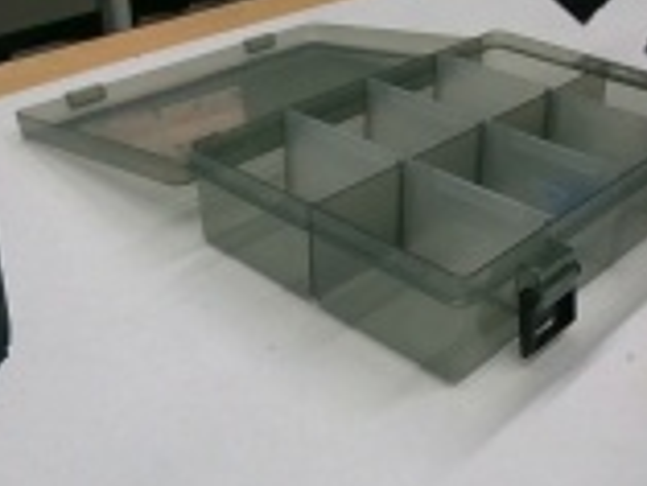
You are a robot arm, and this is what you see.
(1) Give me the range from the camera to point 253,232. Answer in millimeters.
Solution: 332
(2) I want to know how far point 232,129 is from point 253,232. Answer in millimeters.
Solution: 43
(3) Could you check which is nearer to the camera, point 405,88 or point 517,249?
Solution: point 517,249
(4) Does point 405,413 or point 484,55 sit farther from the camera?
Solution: point 484,55
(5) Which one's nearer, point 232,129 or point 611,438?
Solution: point 611,438
